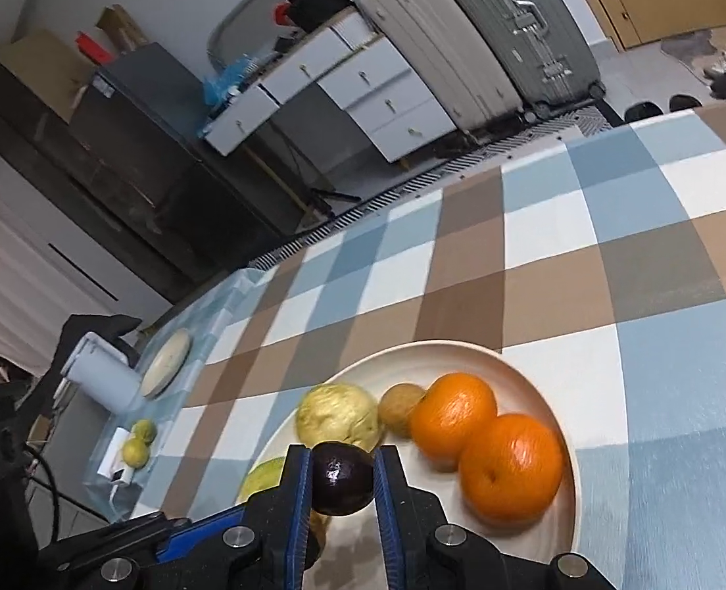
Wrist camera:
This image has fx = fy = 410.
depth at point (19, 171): 2082mm
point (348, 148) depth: 2203mm
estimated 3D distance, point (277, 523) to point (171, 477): 356mm
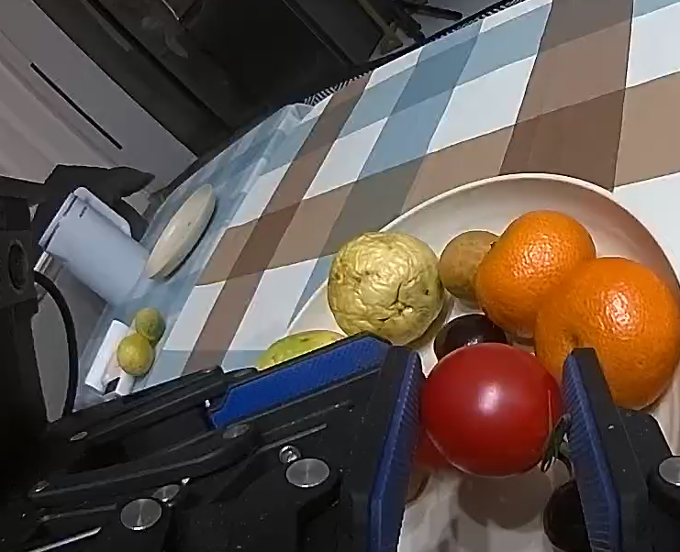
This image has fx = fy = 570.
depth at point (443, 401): 114mm
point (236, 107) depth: 2634mm
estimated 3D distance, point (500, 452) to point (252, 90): 2511mm
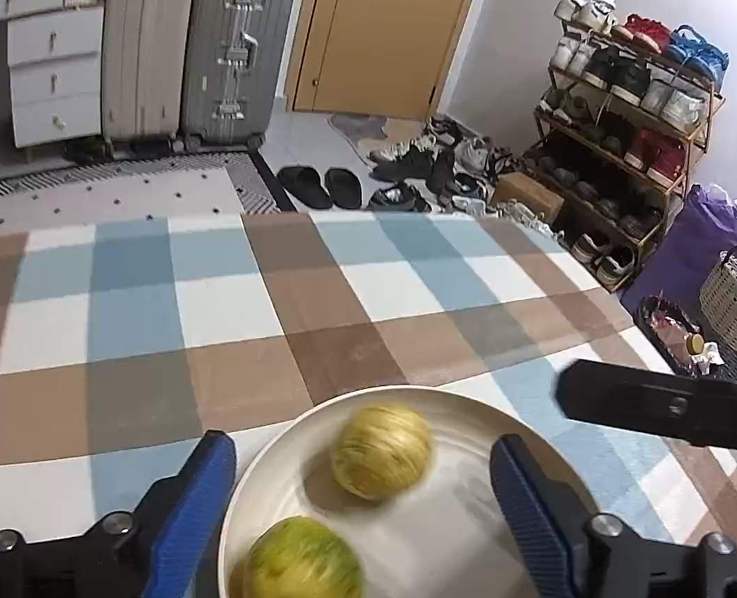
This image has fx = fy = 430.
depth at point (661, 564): 59mm
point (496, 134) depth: 2179mm
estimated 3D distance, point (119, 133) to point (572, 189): 1711mm
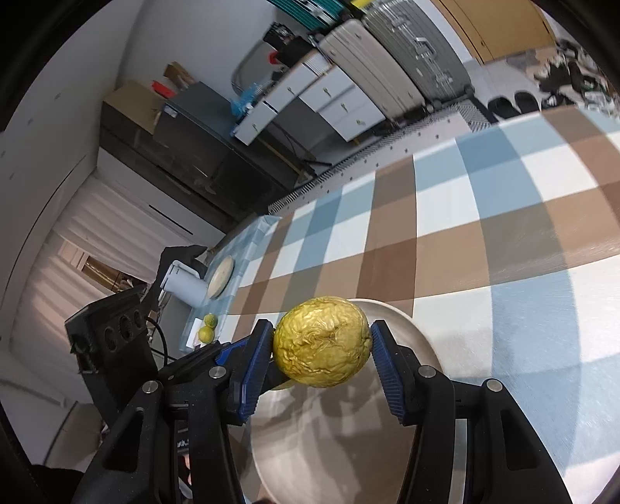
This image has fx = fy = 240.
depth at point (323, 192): 1592mm
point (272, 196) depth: 2148mm
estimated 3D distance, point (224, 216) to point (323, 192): 1588mm
